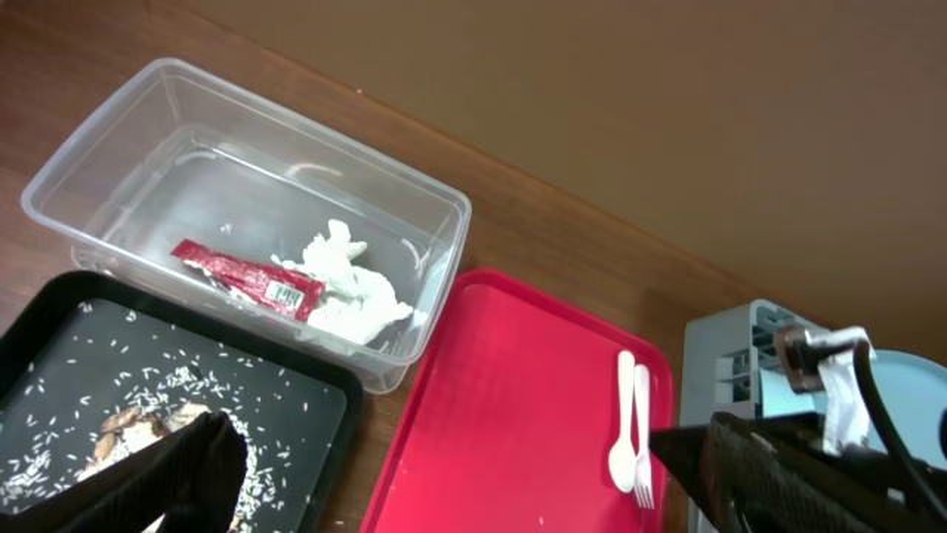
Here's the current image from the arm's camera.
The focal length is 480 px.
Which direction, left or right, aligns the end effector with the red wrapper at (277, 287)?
left
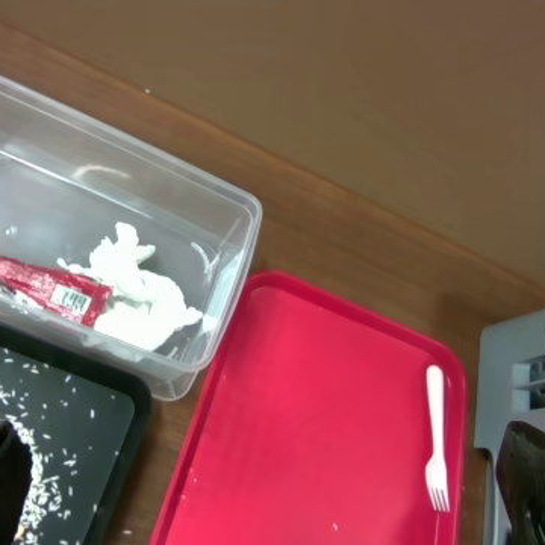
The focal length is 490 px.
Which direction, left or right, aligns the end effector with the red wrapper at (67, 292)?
left
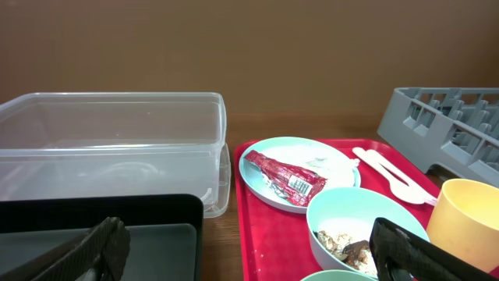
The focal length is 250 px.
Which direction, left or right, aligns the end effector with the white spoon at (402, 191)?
right
